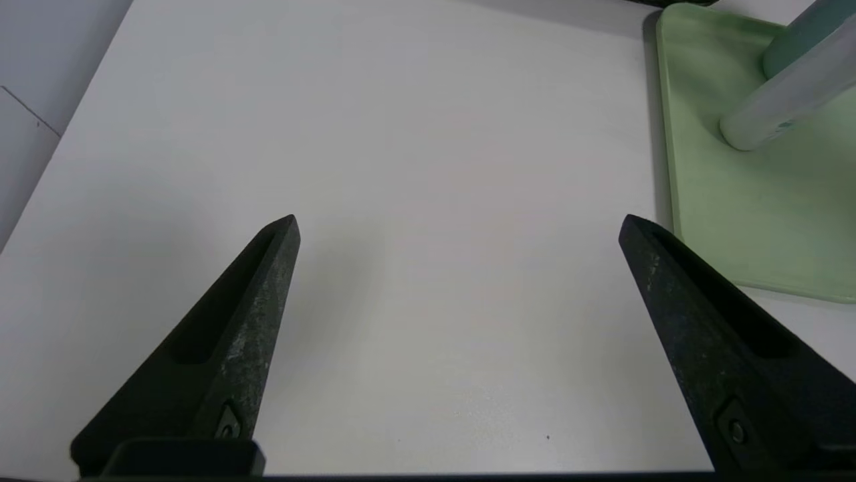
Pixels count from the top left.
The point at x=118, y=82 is 0mm above the work surface.
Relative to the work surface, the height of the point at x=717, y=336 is 195mm.
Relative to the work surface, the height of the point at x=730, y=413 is 194mm.
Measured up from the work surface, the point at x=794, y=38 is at 38mm.
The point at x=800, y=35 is 43mm above the work surface.
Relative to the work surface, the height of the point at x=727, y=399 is 194mm.
